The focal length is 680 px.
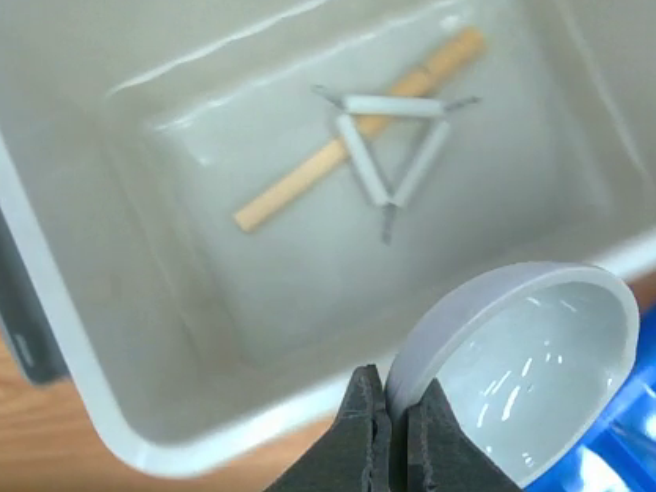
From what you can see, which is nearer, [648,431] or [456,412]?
[456,412]

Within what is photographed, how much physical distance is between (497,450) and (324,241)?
0.849ft

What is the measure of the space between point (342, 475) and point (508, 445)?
0.256 feet

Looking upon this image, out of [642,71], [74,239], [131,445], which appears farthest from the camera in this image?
[642,71]

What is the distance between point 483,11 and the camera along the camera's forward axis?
1.340 feet

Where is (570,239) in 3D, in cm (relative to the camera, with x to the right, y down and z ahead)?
(13.9, -0.4, 37.9)

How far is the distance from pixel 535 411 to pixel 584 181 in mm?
273

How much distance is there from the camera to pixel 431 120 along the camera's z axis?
40.3 centimetres

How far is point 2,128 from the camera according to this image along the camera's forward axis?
278 millimetres

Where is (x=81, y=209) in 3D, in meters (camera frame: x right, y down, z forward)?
(-0.105, -0.015, 0.309)

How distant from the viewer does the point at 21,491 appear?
40.3 centimetres

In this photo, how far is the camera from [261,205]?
1.331 feet

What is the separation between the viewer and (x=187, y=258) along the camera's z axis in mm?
400

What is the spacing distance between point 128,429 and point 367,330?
162 millimetres

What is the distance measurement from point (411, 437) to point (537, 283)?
3.8 centimetres

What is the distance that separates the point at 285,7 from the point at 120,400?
0.225 m

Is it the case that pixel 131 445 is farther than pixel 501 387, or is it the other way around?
pixel 131 445

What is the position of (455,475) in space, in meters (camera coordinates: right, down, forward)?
(0.017, 0.030, 0.085)

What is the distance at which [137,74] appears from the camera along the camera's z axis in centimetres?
37.9

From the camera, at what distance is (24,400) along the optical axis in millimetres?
410

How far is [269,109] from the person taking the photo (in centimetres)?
41.4

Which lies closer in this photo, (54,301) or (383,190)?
(54,301)

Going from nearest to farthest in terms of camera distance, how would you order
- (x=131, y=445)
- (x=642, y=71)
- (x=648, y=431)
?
(x=131, y=445)
(x=642, y=71)
(x=648, y=431)
